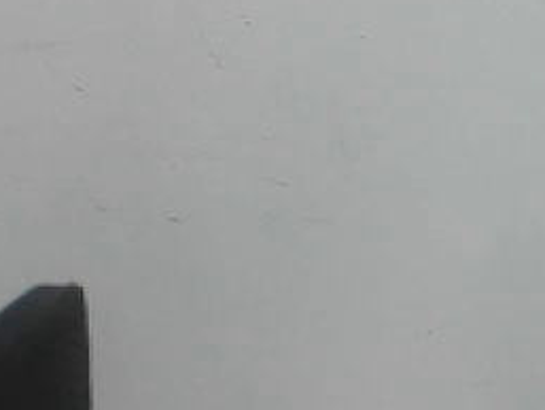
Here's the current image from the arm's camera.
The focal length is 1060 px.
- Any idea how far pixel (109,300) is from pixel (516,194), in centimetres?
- ~16.1 cm
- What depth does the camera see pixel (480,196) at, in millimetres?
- ~419 mm
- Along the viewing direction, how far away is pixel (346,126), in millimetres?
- ~445 mm
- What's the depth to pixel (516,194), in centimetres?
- ~41.9 cm
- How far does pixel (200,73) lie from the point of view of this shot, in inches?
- ~18.4 in
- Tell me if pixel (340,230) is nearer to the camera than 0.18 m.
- no
